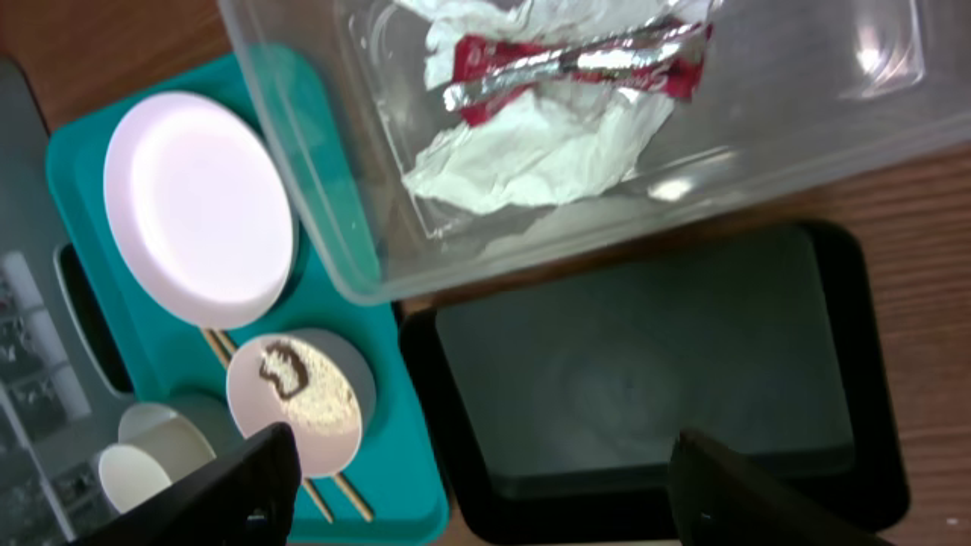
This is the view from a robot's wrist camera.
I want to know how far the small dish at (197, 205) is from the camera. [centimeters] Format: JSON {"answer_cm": 40.4}
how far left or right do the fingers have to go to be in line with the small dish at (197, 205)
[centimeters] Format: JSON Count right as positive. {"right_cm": -23.6}
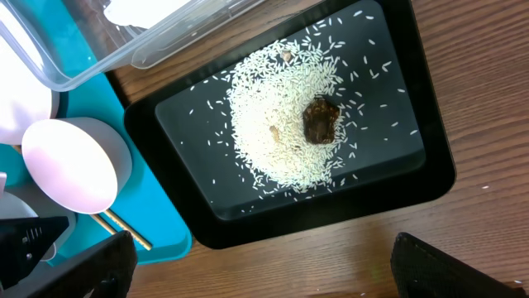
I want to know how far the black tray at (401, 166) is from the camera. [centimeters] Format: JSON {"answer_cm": 26.6}
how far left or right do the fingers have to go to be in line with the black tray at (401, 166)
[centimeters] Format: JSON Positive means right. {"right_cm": 13.8}
